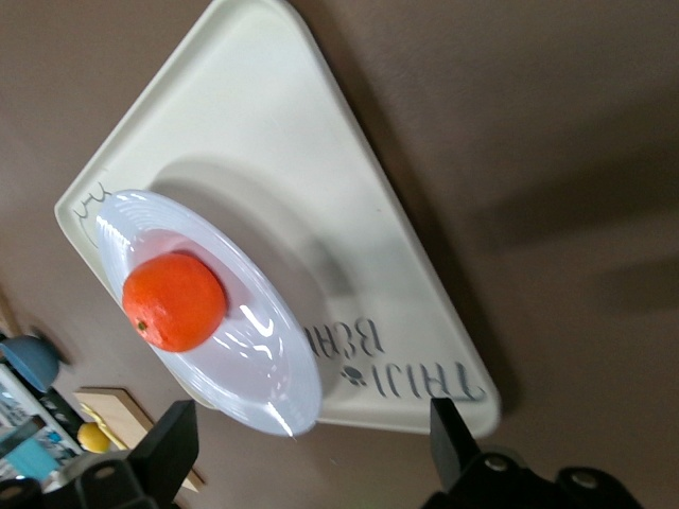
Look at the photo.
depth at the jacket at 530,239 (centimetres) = Not visible.
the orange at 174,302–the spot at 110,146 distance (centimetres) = 12.3
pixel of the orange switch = Not in this picture.
